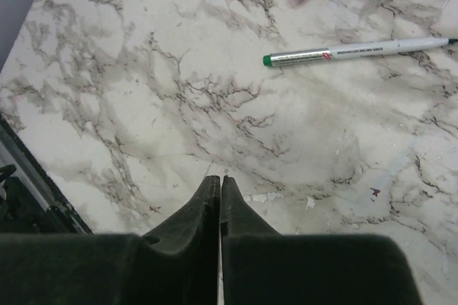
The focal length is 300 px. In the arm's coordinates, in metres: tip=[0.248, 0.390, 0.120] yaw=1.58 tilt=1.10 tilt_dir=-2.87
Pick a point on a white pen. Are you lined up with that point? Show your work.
White pen: pixel (388, 47)
Going straight down, the gripper lands at: (284, 188)
Gap right in the image ≈ 0.084 m
Gap up in the image ≈ 0.096 m
Image right, in the arm's axes = (cos(yaw), sin(yaw)) = (cos(1.58), sin(1.58)) = (-0.009, 1.000)
Image up, in the arm's axes = (-sin(yaw), cos(yaw)) = (-1.000, -0.009)
Move = gap right × image right + gap up × image up = 0.084 × (-0.009, 1.000) + 0.096 × (-1.000, -0.009) = (-0.097, 0.083) m
Goal = tip + move = (0.248, 0.390) + (-0.097, 0.083) = (0.151, 0.473) m
Length of the move = √((-0.097)² + 0.083²) = 0.128 m
Lined up (within 0.02 m)? 0.128 ≥ 0.02, so no
